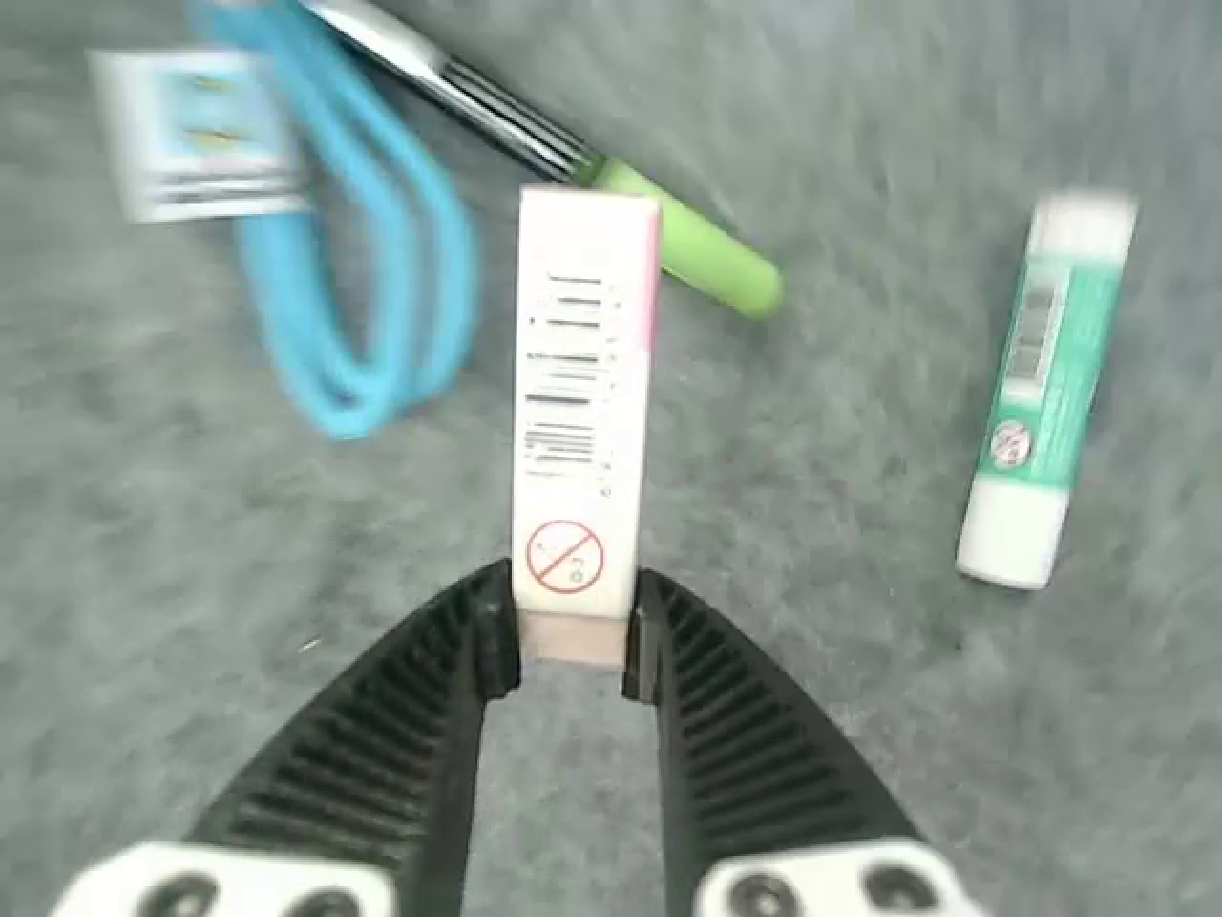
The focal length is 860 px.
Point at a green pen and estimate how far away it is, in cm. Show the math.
Location: (701, 253)
Endpoints: (531, 169), (560, 126)
Size in the image = sqrt((560 - 531)**2 + (169 - 126)**2) = 52 px
Actual size ~ 1.1 cm
Depth = focal length * actual size / size in the image = 860 * 1.1 / 52 = 18.2 cm
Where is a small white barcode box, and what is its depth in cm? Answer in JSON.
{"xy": [587, 243], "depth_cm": 10.8}
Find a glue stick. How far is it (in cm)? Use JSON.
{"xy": [1079, 237], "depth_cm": 18.0}
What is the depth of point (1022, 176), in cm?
19.5
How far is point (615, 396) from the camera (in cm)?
11.2
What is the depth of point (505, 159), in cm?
18.2
